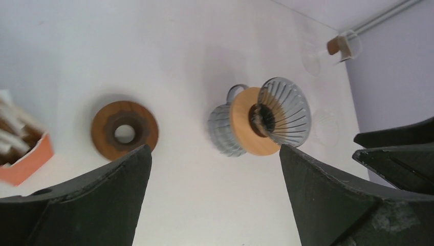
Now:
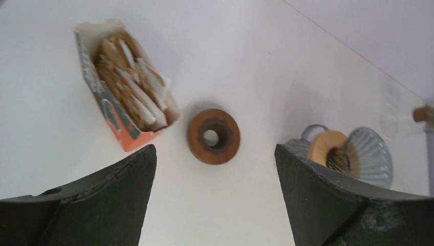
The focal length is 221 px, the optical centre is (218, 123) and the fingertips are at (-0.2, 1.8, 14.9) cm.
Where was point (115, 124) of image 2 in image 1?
out of view
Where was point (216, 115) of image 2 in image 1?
[120, 107]
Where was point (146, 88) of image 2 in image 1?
out of view
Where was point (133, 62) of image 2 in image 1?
out of view
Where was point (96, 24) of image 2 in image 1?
out of view
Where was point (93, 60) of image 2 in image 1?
out of view
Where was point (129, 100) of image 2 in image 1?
out of view
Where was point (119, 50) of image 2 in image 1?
out of view
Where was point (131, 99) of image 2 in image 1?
out of view
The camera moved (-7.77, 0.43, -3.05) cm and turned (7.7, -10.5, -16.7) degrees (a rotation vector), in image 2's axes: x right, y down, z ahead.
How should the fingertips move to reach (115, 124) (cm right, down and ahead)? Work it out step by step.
Same point in image 1: out of view, so can't triangulate
Estimated depth: about 29.5 cm
Right of the camera = (x - centre x) * depth / focal length = (115 - 218) * 29.5 / 221 = -13.7 cm
Down from the camera = (y - centre y) * depth / focal length = (124 - 123) * 29.5 / 221 = 0.1 cm
Offset = (right, down, depth) - fingertips = (-13.7, 0.1, 29.5) - (-0.2, 1.8, 14.9) = (-13.5, -1.7, 14.6) cm
Is that point where the fingertips would close? no
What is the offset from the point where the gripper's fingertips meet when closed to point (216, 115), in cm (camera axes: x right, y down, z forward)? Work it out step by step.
Same point in image 1: (120, 107)
Lens distortion: small
Without the rotation = (120, 107) rotated by (-7.7, 10.5, 16.7) degrees = (169, 116)
Parallax in x = 169 - 216 = -47 px
Pixels from centre = 169 - 218 = -49 px
Depth = (focal length * move right - pixels from centre * move ahead) / parallax = (221 * (-7.77) - (-49) * (-3.05)) / (-47) = (-1717.17 - 149.45) / (-47) = -1866.62 / (-47) = 39.7 cm
Right of the camera: about -0.2 cm
Down from the camera: about -1.6 cm
Offset = (right, down, depth) - fingertips = (-0.2, -1.6, 39.7) - (-0.2, 1.8, 14.9) = (0.0, -3.4, 24.8) cm
Is that point where the fingertips would close? no
